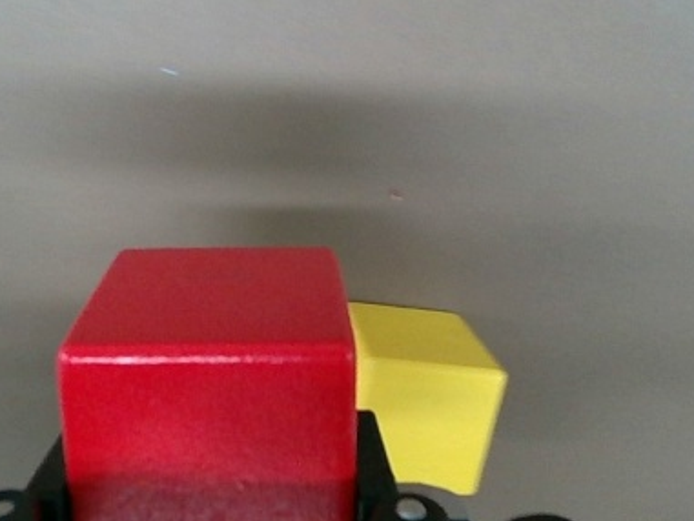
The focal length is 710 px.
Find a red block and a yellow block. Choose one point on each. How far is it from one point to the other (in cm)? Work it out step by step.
Red block: at (208, 361), depth ≈ 12.1 cm
Yellow block: at (430, 379), depth ≈ 23.2 cm
Offset across the image ≈ 7.3 cm
Depth offset = 23.2 - 12.1 = 11.1 cm
Total distance = √(offset across the image² + depth offset²) = √(7.3² + 11.1²) = 13.3 cm
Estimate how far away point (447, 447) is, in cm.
23.8
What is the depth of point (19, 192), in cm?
25.7
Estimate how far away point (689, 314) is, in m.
0.29
